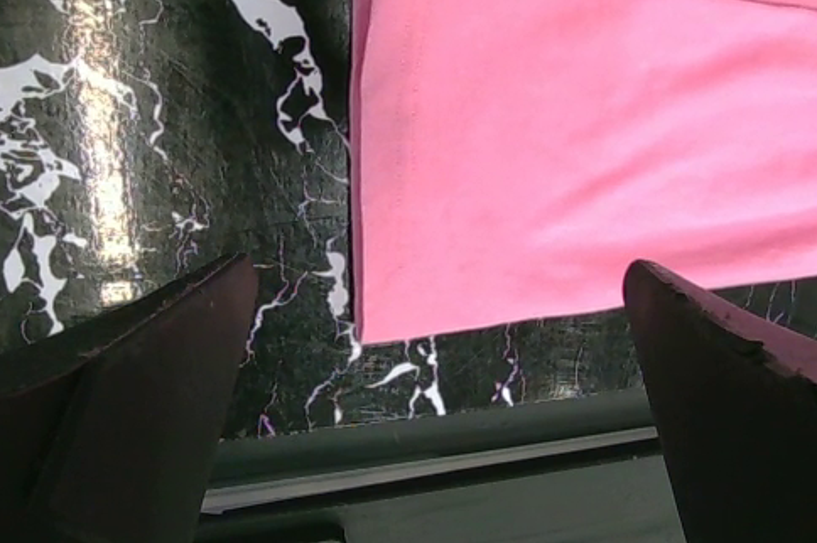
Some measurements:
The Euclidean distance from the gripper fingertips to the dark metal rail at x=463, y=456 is two hundred two millimetres.
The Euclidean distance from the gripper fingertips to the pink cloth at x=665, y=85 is one hundred seventy millimetres.
